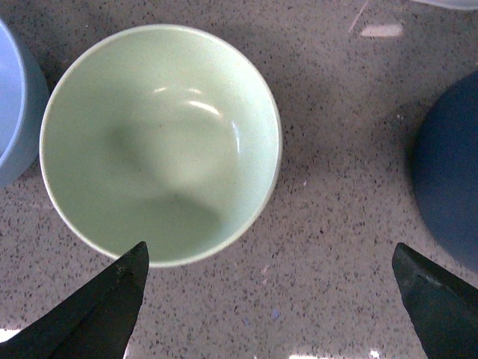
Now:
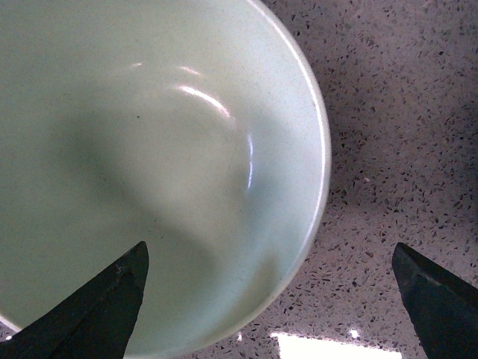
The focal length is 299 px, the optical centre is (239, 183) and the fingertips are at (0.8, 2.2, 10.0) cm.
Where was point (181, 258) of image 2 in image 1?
[195, 218]
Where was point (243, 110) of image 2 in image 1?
[231, 114]
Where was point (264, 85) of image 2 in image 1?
[241, 94]
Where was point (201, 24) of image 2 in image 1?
[199, 61]
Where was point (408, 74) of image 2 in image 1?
[343, 82]
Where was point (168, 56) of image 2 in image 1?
[179, 83]
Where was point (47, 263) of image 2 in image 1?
[108, 221]
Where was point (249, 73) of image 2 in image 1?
[232, 90]
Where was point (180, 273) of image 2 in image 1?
[195, 225]
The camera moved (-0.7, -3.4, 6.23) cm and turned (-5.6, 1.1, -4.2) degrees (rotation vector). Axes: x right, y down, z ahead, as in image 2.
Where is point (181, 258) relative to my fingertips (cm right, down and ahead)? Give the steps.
Match in image 1: (195, 218)
Lens distortion: small
Without the rotation = (195, 218) rotated by (5.6, -1.1, 4.2) degrees = (188, 185)
Parallax in y = 185 − 258 = -73 px
Pixels from centre = 185 − 183 = 2 px
Depth = (focal length × move down − pixels from centre × move ahead) ÷ parallax = (299 × (-3.4) − 2 × 6.23) ÷ (-73) = (-1016.6 − 12.46) ÷ (-73) = -1029.06 ÷ (-73) = 14.1 cm
Right of the camera = (x − centre x) × depth ÷ focal length = (181 − 239) × 14.1 ÷ 299 = -2.7 cm
Down from the camera = (y − centre y) × depth ÷ focal length = (258 − 183) × 14.1 ÷ 299 = 3.5 cm
From the fingertips = (right, down, depth) − fingertips = (-2.7, 3.5, 14.1) − (0.8, 2.2, 10.0) = (-3.5, 1.3, 4.1) cm
Between the fingers? no
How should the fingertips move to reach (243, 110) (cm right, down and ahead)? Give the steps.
Match in image 1: (231, 114)
Lens distortion: small
Without the rotation = (231, 114) rotated by (5.6, -1.1, 4.2) degrees = (231, 82)
Parallax in y = 82 − 110 = -28 px
Pixels from centre = 82 − 183 = -101 px
Depth = (focal length × move down − pixels from centre × move ahead) ÷ parallax = (299 × (-3.4) − (-101) × 6.23) ÷ (-28) = (-1016.6 − (-629.23)) ÷ (-28) = -387.37 ÷ (-28) = 13.8 cm
Right of the camera = (x − centre x) × depth ÷ focal length = (243 − 239) × 13.8 ÷ 299 = 0.2 cm
Down from the camera = (y − centre y) × depth ÷ focal length = (110 − 183) × 13.8 ÷ 299 = -3.4 cm
From the fingertips = (right, down, depth) − fingertips = (0.2, -3.4, 13.8) − (0.8, 2.2, 10.0) = (-0.6, -5.6, 3.8) cm
Between the fingers? no
